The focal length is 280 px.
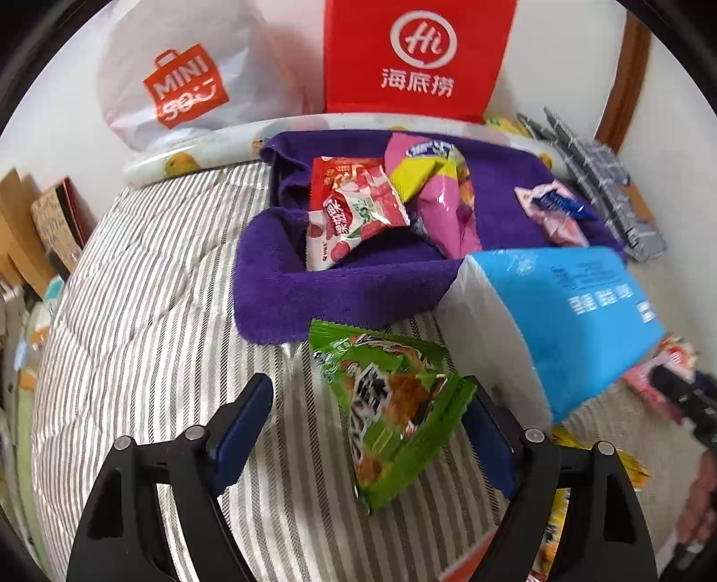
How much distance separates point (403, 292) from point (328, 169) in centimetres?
13.4

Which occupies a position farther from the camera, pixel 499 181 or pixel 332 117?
pixel 499 181

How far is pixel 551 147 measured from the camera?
12.86 inches

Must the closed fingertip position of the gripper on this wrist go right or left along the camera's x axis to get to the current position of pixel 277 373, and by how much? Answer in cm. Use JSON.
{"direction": "left", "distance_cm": 4.5}

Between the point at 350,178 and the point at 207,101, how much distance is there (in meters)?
0.203

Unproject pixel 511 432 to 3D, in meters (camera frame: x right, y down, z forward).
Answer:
(0.046, 0.040, 0.071)

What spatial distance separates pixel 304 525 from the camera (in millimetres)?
93

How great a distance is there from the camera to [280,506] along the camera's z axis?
9.7 centimetres

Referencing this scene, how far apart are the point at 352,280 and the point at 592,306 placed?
0.124 metres

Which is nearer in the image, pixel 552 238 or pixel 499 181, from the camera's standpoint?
pixel 552 238

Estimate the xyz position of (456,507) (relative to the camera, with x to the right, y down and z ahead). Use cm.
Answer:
(4.5, 9.8, 10.1)

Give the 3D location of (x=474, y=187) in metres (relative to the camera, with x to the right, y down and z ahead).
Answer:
(0.118, -0.125, 0.260)

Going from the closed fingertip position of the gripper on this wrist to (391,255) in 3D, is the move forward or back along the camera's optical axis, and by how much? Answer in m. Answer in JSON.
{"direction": "forward", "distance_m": 0.055}

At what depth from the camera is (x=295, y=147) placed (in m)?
0.239

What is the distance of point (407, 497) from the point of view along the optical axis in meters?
0.105

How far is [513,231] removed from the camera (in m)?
0.225

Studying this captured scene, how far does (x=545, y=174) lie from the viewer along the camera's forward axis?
27.3 centimetres

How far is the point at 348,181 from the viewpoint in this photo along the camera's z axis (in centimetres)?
17.9

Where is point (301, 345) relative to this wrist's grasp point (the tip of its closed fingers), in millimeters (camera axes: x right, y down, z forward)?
(-34, -12, 18)

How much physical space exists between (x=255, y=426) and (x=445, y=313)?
0.114 meters

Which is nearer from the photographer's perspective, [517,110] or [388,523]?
[388,523]

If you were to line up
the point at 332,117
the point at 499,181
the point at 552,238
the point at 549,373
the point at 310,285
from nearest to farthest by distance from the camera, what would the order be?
the point at 549,373, the point at 310,285, the point at 552,238, the point at 332,117, the point at 499,181

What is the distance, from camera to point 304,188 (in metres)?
0.204

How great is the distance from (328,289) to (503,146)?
0.327m

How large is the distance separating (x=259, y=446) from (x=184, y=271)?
138 millimetres

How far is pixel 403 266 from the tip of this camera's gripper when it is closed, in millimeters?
58

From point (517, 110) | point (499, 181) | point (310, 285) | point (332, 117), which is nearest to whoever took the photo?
point (310, 285)
